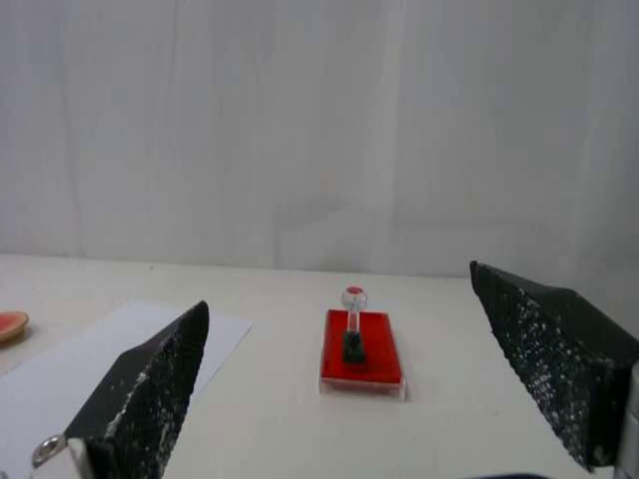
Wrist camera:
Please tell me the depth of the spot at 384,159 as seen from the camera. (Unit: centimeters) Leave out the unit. 55.8
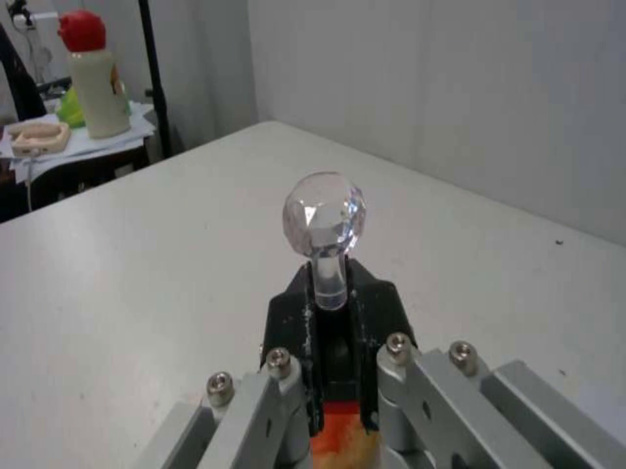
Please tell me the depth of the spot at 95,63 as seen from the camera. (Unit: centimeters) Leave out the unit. 68.3
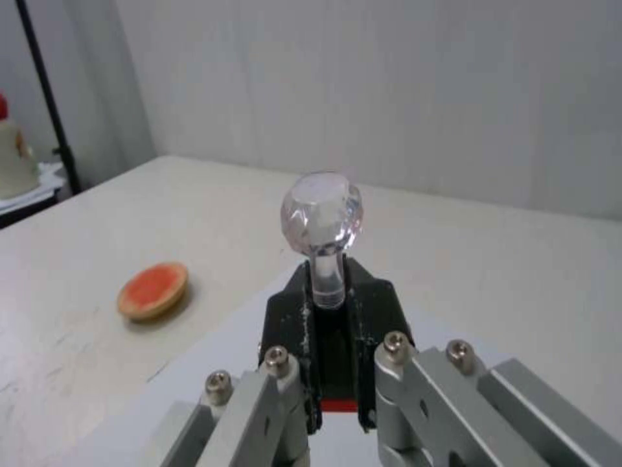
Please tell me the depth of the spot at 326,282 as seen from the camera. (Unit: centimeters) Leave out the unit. 10.4
